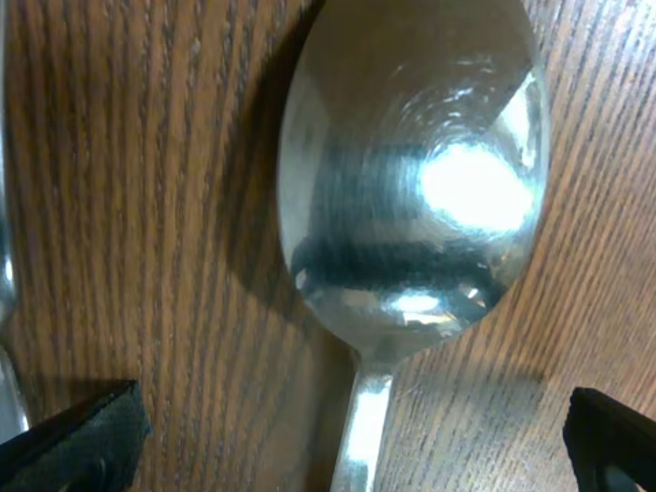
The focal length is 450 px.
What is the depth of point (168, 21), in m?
0.069
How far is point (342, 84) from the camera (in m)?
0.065
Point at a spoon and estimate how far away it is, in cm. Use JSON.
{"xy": [414, 138], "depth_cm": 6.7}
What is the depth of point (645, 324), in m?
0.098
